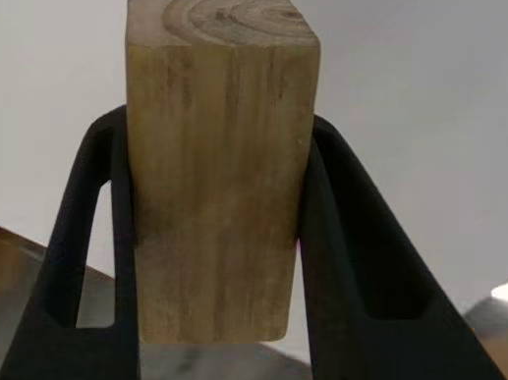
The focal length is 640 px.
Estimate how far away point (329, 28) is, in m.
0.280
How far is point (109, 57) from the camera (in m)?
0.320
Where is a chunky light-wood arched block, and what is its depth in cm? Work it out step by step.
Location: (219, 166)
Endpoints: (131, 169), (305, 169)
Apparent size = 305 - 131 = 174 px
Actual size ≈ 2.9 cm
Distance = focal length · actual size / apparent size = 640 · 2.9 / 174 = 10.7 cm
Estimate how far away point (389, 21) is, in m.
0.271
